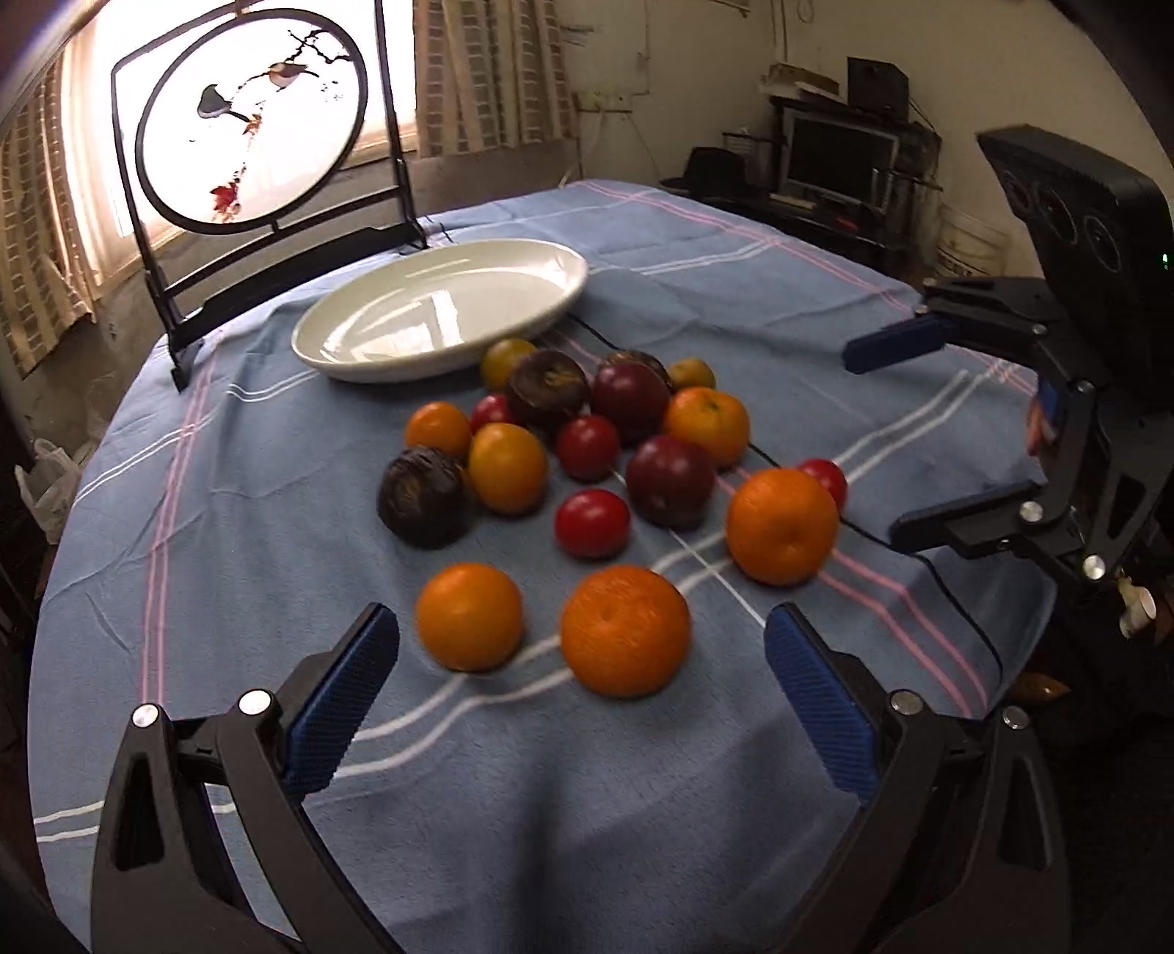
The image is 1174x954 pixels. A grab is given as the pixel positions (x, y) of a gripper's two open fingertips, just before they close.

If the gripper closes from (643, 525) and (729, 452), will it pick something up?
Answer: No

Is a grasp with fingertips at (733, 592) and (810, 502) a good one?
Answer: Yes

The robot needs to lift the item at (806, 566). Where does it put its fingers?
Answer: [[703, 525], [843, 538]]

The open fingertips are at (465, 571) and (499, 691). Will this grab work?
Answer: Yes

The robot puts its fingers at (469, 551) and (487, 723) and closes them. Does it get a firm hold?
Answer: Yes

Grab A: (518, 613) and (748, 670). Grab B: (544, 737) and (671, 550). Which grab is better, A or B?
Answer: B

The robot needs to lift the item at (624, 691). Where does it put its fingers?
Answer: [[555, 576], [714, 697]]

